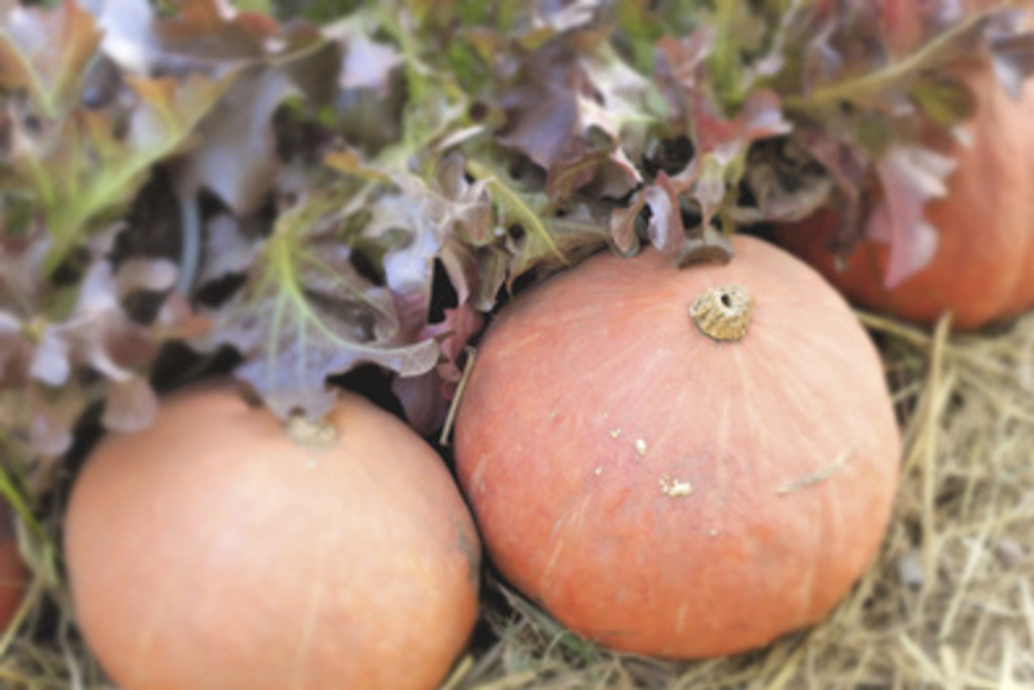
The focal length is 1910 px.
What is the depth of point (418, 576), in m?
0.884
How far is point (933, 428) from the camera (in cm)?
109.6
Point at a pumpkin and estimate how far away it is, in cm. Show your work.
Position in the image: (678, 451)
Edge pixels: (459, 430), (897, 467)
Span in pixels = √((897 - 459)² + (467 - 430)²) = 440 px
Actual span ≈ 21.0 cm
Depth = focal length × actual span / span in pixels = 1910 × 21.0 / 440 = 91.2 cm
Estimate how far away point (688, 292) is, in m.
0.915
